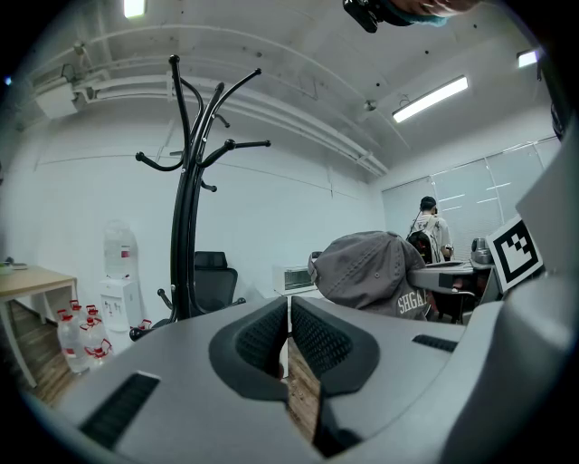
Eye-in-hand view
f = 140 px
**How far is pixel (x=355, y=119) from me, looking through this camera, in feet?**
approximately 8.0 feet

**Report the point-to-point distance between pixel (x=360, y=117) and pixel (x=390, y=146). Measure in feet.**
approximately 4.5 feet

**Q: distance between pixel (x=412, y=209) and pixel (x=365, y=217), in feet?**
approximately 3.9 feet

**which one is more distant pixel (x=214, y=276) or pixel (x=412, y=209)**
pixel (x=412, y=209)

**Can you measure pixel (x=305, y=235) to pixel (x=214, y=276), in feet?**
approximately 4.6 feet

